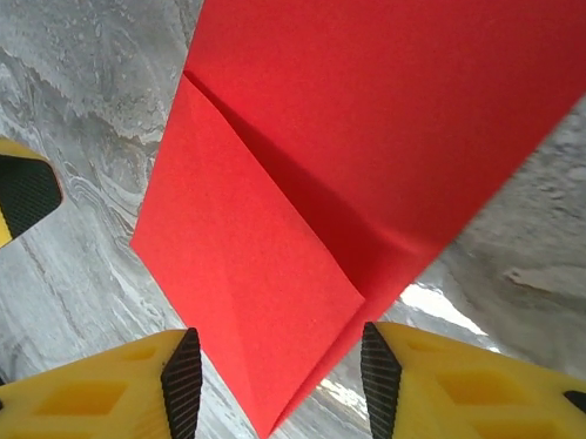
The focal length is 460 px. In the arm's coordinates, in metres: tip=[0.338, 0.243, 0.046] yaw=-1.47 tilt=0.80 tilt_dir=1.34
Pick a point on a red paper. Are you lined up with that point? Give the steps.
Red paper: at (395, 42)
Where the gripper would land if lowered vertically: (365, 294)
Offset right in the image: about 0.007 m
Offset up in the image: about 0.060 m
Image right, in the arm's axes = (cos(yaw), sin(yaw)) = (cos(-1.47), sin(-1.47)) = (0.101, -0.995)
Image up, in the arm's axes = (-sin(yaw), cos(yaw)) = (0.995, 0.101)
Move = offset right * image right + offset up * image up = 0.007 * (0.101, -0.995) + 0.060 * (0.995, 0.101) = (0.060, -0.001) m
Target = tip + move = (0.338, 0.243) + (0.060, -0.001) = (0.398, 0.242) m
Distance to move = sqrt(0.060^2 + (-0.001)^2) = 0.060 m
Lined up (within 0.02 m)? 0.060 >= 0.02, so no
